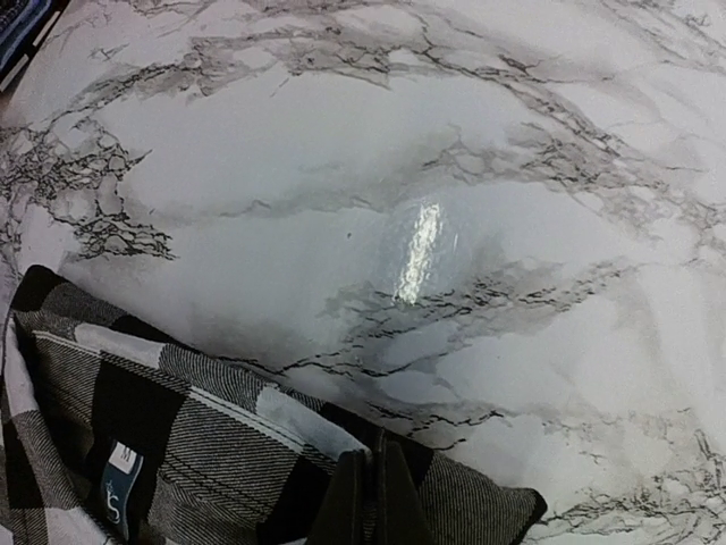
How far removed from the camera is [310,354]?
0.15m

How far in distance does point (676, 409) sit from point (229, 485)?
18.2 cm

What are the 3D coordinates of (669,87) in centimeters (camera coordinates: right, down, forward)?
(16.8, -9.6, 14.4)

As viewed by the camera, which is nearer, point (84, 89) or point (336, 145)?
point (336, 145)

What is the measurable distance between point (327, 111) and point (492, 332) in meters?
0.11

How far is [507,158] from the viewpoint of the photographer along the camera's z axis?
0.15 metres

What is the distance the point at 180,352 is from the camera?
4.48 inches

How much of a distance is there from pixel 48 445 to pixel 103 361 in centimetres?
4.1

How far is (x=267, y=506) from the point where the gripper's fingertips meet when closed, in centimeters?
3.3

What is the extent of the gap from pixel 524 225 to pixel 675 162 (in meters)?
0.09

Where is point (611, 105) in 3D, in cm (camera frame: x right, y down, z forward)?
(12.3, -7.8, 14.6)

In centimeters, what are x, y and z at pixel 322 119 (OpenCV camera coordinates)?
(-1.3, -6.5, 16.1)

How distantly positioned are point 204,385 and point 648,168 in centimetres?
20.1

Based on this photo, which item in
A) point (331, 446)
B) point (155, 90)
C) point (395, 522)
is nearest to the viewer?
point (395, 522)

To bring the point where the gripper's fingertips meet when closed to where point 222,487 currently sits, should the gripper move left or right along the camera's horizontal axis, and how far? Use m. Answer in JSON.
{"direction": "left", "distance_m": 0.040}

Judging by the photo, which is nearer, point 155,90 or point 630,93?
point 630,93

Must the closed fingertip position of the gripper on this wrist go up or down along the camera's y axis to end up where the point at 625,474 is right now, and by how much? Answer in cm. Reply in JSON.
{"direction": "down", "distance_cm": 3.6}

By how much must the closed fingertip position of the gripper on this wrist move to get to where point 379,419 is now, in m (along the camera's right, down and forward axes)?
(0.009, 0.005, 0.047)

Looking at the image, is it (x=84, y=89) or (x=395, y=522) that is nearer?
(x=395, y=522)

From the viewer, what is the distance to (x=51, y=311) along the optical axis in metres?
0.13

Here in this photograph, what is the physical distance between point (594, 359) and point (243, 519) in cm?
14.0

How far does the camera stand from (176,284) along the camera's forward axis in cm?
15.8

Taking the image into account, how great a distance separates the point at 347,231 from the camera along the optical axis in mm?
152

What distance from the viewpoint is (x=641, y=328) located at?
0.433ft

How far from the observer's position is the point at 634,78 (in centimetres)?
14.7

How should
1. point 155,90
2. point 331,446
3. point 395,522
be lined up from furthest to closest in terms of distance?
point 155,90, point 331,446, point 395,522

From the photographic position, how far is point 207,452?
103 mm
